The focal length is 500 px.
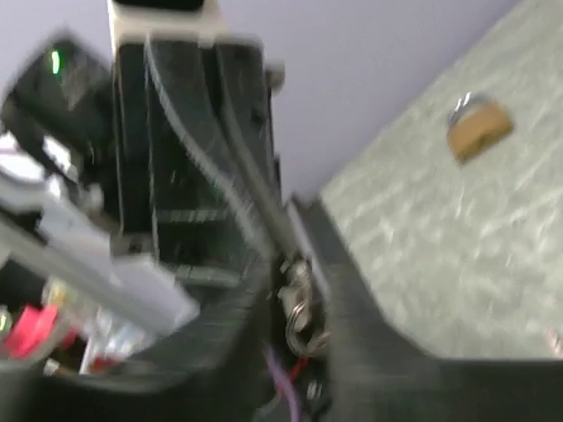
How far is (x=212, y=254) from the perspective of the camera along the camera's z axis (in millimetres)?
202

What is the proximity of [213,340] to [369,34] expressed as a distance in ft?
2.213

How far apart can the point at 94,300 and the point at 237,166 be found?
0.658 meters

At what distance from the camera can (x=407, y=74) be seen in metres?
0.720

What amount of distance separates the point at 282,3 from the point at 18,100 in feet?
1.546

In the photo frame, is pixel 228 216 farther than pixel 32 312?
No

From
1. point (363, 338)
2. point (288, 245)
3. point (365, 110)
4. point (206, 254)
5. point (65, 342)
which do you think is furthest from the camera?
point (65, 342)

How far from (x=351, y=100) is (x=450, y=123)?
17.6 centimetres

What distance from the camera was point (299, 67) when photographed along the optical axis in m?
0.700

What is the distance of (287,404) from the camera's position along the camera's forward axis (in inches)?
18.95

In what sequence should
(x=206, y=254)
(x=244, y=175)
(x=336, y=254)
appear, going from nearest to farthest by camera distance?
(x=244, y=175) → (x=206, y=254) → (x=336, y=254)

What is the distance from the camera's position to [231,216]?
0.624 ft

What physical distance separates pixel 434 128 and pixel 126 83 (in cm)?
48.4

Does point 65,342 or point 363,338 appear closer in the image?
point 363,338

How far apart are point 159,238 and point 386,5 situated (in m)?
0.587

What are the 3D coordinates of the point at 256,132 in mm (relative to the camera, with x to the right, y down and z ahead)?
(-10, -32, 203)

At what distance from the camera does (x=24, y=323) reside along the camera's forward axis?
1.299m

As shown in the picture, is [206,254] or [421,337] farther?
[421,337]

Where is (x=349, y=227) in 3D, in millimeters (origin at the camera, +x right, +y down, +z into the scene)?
(85, 20, 618)

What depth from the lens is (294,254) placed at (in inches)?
6.20

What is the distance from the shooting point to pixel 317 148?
2.466ft

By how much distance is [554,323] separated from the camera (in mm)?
335

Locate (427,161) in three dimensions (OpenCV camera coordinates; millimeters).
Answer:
(174, -59, 582)
